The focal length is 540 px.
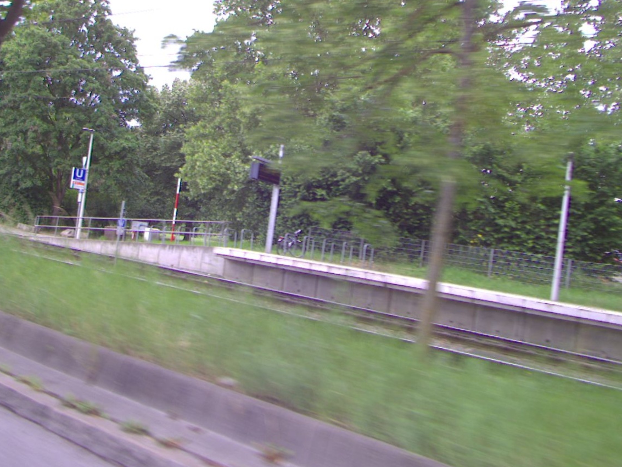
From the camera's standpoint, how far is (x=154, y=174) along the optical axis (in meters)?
46.6

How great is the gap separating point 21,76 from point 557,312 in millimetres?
29407

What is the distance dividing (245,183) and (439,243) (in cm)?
2244

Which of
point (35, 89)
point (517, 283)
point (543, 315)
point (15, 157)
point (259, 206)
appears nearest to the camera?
point (543, 315)

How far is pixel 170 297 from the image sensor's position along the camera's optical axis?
5.43 metres

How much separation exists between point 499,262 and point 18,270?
737 inches

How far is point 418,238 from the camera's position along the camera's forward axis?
22830 millimetres

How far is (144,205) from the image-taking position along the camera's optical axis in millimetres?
41767

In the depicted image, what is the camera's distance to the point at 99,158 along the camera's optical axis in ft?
111

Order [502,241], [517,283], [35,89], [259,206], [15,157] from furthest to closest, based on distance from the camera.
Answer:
[15,157] > [35,89] > [259,206] > [502,241] > [517,283]

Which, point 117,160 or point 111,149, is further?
point 117,160

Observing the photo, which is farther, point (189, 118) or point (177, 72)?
point (189, 118)

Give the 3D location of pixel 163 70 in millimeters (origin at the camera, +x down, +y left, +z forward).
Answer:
(-1353, 1269, 4524)

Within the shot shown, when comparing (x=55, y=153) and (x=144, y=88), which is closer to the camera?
(x=55, y=153)

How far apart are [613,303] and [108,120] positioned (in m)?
27.5

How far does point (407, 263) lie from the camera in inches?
871

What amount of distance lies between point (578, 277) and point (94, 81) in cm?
2657

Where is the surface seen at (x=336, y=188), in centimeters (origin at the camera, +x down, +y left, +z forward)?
(-187, -102, 2315)

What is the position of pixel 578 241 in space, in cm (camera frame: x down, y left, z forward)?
(25, -932, 2013)

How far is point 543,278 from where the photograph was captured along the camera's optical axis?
20077mm

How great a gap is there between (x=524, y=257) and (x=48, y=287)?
18663mm

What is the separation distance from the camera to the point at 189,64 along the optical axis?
4617 millimetres

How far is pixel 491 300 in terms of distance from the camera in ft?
48.3
